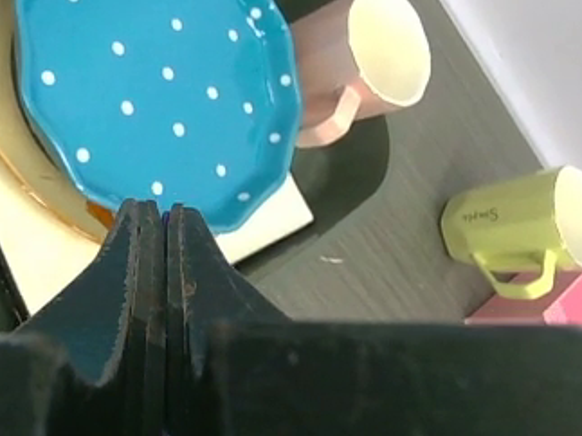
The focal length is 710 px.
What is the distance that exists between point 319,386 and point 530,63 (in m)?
0.812

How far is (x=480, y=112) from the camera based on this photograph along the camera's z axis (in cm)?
75.3

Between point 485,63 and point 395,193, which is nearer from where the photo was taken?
point 395,193

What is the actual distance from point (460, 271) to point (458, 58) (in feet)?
0.719

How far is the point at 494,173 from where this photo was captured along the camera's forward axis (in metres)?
0.751

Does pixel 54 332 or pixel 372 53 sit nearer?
pixel 54 332

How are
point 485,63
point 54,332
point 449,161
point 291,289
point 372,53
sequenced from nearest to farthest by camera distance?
point 54,332 → point 372,53 → point 291,289 → point 449,161 → point 485,63

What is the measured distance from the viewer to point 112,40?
0.367 metres

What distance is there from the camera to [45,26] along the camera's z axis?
1.104ft

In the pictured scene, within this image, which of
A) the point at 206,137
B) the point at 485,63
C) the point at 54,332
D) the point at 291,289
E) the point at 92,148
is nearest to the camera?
the point at 54,332

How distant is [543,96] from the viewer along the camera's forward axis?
31.87 inches

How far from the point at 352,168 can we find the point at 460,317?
0.203 meters

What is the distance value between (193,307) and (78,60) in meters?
0.290

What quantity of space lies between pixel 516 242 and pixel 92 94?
15.27 inches

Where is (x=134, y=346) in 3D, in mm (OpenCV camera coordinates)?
(-18, 14, 79)

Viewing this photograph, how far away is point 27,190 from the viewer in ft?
1.094

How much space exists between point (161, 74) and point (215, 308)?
0.316 m

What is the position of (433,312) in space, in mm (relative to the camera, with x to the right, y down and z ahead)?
(118, 79, 640)

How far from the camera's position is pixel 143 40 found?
1.253 feet

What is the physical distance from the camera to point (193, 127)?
1.313 feet

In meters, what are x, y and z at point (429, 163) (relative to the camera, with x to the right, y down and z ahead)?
(0.124, -0.052, 0.673)

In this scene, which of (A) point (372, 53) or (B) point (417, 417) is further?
(A) point (372, 53)

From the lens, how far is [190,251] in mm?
114
